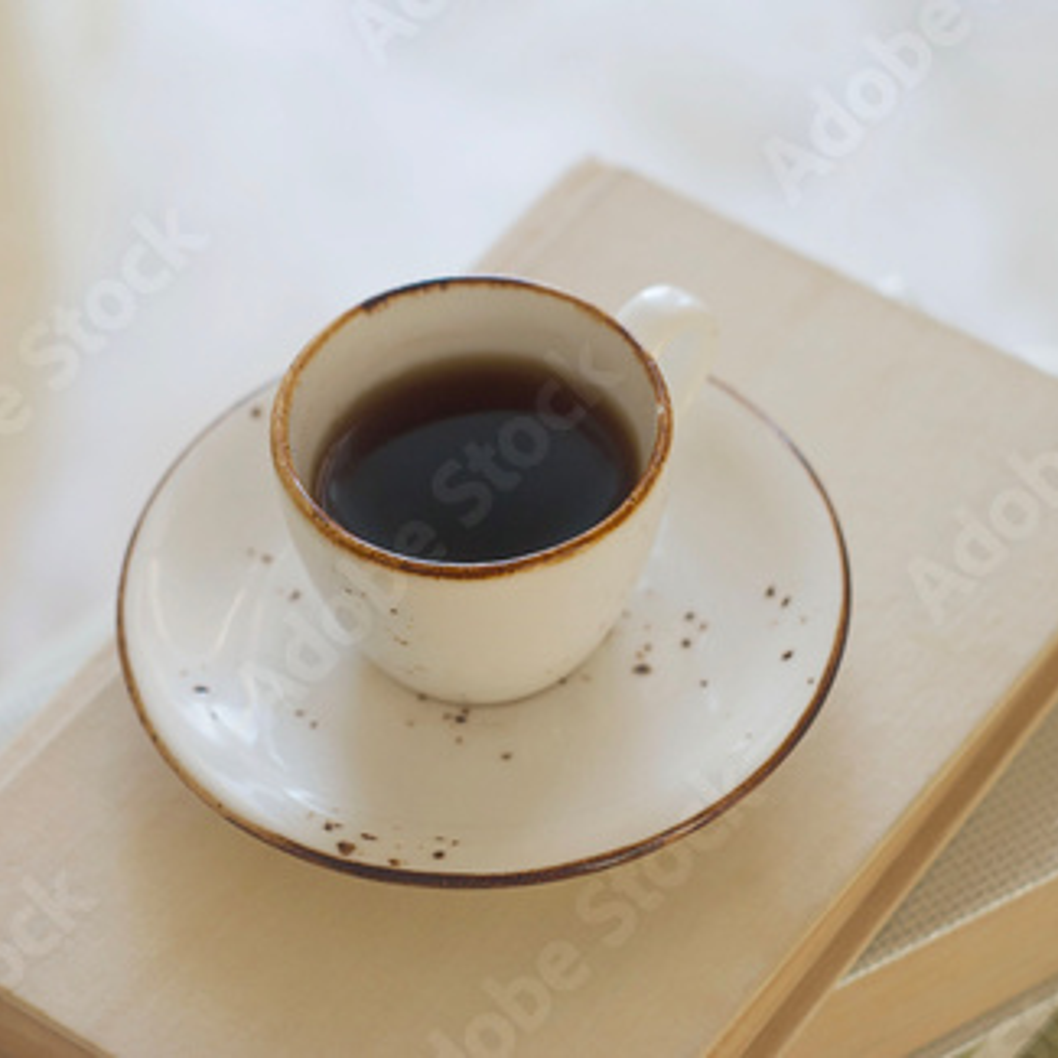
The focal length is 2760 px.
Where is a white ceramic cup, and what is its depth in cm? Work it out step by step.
Position in the image: (529, 587)
Edges: (392, 675), (577, 301)
Apparent size = √((577 - 392)² + (675 - 301)²) = 417 px
True size ≈ 6.7 cm
Distance from the camera = focal length × true size / apparent size = 2760 × 6.7 / 417 = 44.3 cm
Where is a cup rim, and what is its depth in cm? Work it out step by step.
Position in the image: (463, 568)
Edges: (271, 444), (672, 431)
Apparent size = √((672 - 271)² + (444 - 431)²) = 401 px
True size ≈ 6.3 cm
Distance from the camera = focal length × true size / apparent size = 2760 × 6.3 / 401 = 43.4 cm
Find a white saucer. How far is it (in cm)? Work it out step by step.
Position in the image: (489, 763)
Edges: (131, 691), (841, 646)
Apparent size = √((841 - 131)² + (691 - 646)²) = 711 px
True size ≈ 11.7 cm
Distance from the camera = focal length × true size / apparent size = 2760 × 11.7 / 711 = 45.4 cm
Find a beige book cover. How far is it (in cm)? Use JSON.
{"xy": [665, 929], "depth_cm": 44.1}
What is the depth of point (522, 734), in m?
0.450
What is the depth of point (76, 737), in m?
0.470
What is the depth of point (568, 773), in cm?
44.2
